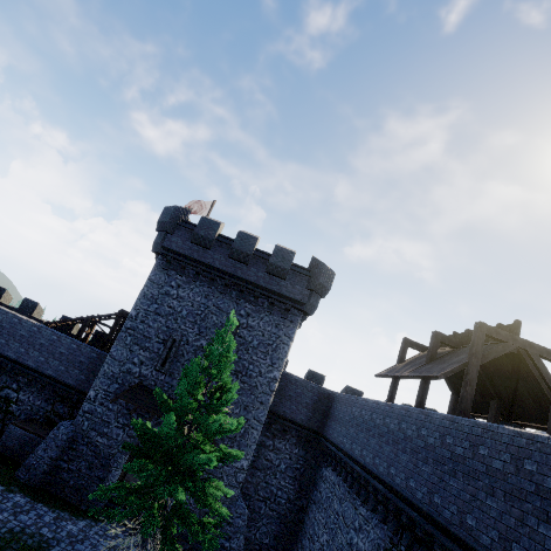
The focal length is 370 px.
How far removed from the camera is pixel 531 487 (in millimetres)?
7875

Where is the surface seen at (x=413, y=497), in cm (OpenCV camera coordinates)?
(392, 638, 1169)

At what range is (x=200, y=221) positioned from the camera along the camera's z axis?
23.3 meters

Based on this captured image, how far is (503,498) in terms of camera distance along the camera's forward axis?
8.44 m

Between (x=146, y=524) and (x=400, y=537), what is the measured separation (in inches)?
307

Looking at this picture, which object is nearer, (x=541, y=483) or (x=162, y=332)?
(x=541, y=483)

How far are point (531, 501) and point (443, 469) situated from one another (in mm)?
3140

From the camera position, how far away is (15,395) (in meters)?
24.0

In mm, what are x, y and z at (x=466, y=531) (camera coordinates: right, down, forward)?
(4193, 5672, 9164)

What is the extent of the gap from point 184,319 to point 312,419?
10.2m

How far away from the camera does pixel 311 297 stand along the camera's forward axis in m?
23.2

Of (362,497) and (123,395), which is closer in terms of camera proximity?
(362,497)

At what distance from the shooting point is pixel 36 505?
1758 centimetres

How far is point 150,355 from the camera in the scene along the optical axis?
2206cm

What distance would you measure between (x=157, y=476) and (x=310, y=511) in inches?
520

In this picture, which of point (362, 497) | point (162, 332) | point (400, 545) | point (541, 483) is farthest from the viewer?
point (162, 332)

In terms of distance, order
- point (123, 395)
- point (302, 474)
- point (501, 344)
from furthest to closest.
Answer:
point (302, 474) → point (123, 395) → point (501, 344)

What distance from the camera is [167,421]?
12.7 m

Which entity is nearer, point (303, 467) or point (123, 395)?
point (123, 395)

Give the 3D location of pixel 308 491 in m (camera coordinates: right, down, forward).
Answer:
(1.80, 12.73, 23.48)

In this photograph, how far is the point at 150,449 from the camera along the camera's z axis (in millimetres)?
13801

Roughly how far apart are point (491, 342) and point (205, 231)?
1596 centimetres

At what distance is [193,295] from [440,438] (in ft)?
51.3
